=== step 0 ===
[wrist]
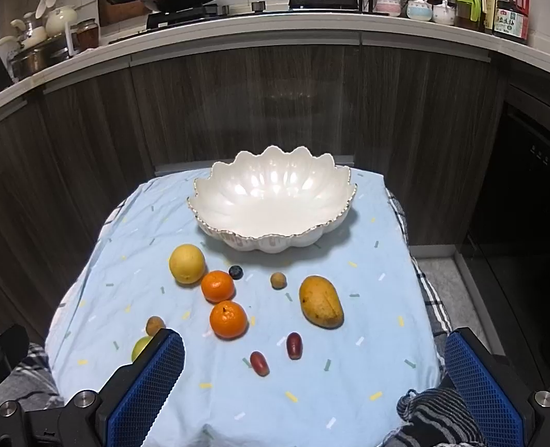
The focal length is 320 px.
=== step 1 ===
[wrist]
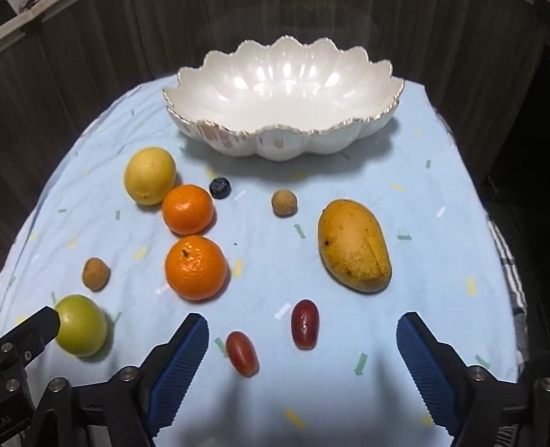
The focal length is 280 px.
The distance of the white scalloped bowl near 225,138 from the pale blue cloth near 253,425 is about 8.8 inches.
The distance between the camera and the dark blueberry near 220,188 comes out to 10.3 inches.
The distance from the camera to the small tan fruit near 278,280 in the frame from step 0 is 17.2 inches.
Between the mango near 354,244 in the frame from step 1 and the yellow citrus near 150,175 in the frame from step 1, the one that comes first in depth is the mango.
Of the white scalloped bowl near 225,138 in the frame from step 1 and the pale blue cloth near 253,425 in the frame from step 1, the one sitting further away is the white scalloped bowl.
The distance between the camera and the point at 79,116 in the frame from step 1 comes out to 28.5 inches.
